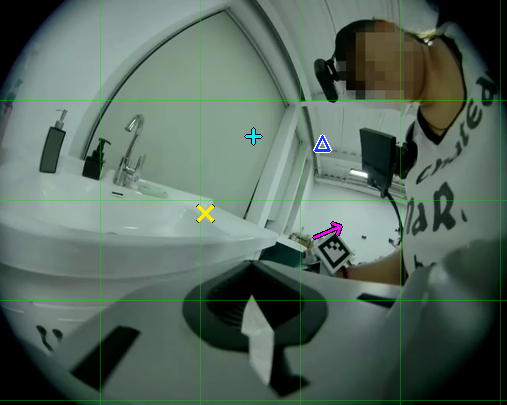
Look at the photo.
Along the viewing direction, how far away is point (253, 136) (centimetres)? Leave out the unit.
117

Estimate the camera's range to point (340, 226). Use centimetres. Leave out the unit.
332

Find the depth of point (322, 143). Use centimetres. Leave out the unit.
243

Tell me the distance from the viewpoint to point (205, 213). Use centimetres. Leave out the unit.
52

